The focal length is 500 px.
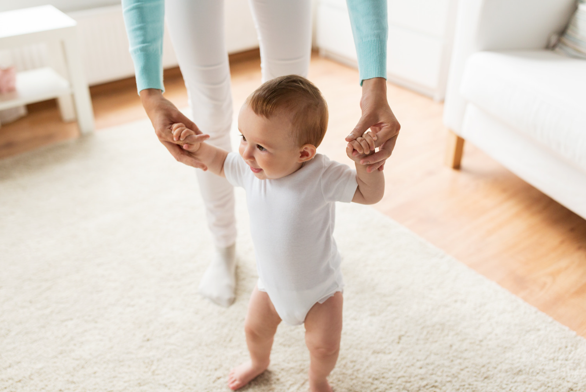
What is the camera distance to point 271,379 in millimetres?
1095

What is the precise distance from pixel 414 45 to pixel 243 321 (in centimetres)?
175

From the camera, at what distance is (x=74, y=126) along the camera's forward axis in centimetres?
225

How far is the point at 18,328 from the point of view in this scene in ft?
4.02

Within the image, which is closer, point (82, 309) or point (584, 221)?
point (82, 309)

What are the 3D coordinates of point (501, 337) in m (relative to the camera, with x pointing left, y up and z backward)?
(-0.49, -0.33, -1.18)

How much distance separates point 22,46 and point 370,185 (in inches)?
65.6

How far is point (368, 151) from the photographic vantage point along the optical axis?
71 cm

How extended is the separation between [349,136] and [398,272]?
75 cm

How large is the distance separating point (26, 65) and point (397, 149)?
1723 millimetres

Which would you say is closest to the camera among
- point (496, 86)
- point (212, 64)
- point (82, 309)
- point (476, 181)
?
point (212, 64)

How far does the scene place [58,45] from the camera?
220cm

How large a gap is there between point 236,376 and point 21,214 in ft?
3.29

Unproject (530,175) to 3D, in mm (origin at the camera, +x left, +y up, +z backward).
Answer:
(-727, 63, -1539)

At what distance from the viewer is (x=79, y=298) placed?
1.31 metres

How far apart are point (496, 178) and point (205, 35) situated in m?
1.24

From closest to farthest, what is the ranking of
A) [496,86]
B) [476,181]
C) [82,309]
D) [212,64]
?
1. [212,64]
2. [82,309]
3. [496,86]
4. [476,181]

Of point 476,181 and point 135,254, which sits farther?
point 476,181

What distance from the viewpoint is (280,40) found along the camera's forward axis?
42.2 inches

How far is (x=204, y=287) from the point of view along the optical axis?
51.6 inches

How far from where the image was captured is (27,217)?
1.63 meters

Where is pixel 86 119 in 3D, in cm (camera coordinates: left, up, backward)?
(87, 32, -213)

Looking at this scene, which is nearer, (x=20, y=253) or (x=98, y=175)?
(x=20, y=253)
